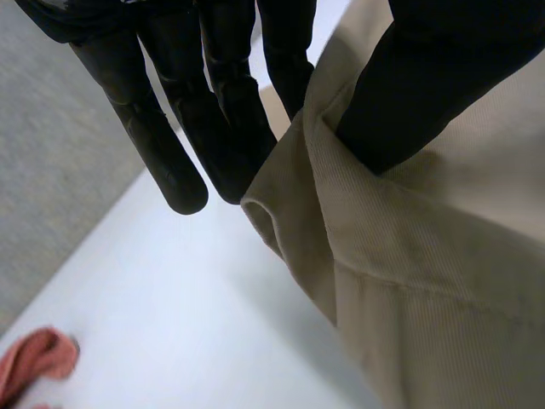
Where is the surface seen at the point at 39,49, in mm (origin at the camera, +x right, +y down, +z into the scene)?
(-398, -268, 564)

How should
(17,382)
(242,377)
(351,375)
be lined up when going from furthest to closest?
(17,382), (242,377), (351,375)

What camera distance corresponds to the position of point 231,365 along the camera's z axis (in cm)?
25.0

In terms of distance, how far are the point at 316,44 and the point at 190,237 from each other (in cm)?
35.9

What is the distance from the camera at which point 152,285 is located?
0.388 metres

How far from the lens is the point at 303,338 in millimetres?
228

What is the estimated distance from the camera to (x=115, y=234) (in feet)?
1.871

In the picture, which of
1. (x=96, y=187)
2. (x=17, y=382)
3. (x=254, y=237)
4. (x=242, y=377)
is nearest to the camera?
(x=242, y=377)

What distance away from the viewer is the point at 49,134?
1.958 feet

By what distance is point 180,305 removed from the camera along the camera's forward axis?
0.331 m

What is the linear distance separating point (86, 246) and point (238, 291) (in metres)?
0.468

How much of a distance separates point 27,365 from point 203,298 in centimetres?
25.5

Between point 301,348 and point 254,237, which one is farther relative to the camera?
point 254,237

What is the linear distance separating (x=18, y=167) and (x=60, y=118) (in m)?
0.112

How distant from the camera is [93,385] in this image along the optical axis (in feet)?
1.109

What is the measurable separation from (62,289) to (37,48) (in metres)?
0.413

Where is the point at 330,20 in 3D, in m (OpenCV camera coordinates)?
(0.095, -0.311, 0.551)

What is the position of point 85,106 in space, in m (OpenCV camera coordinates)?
(-0.351, -0.189, 0.619)

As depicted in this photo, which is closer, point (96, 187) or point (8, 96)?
point (8, 96)

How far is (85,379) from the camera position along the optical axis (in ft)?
1.161

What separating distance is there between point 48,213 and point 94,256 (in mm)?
143

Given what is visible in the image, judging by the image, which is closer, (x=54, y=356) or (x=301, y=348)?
(x=301, y=348)

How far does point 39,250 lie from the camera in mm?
627
